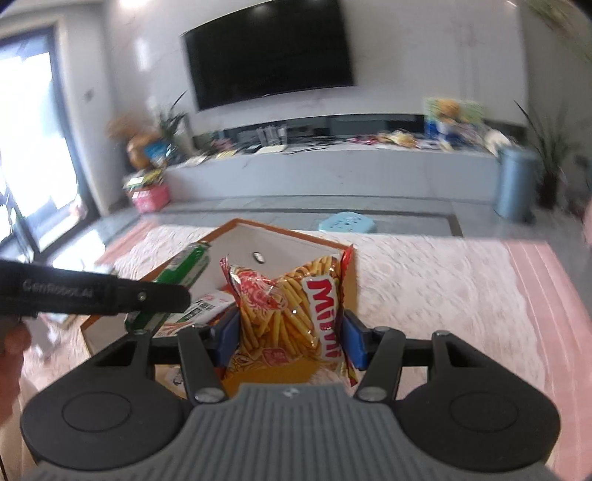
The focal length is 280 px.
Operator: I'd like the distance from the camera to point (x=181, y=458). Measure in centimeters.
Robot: 3.8 cm
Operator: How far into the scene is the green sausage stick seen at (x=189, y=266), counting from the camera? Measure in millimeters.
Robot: 191 mm
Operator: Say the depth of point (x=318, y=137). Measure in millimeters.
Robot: 1857 mm
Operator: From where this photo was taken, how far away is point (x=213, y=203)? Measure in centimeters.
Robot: 201.1 cm
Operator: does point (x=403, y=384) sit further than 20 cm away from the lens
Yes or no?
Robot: Yes
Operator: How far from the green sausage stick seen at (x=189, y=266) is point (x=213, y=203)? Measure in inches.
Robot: 75.8 in
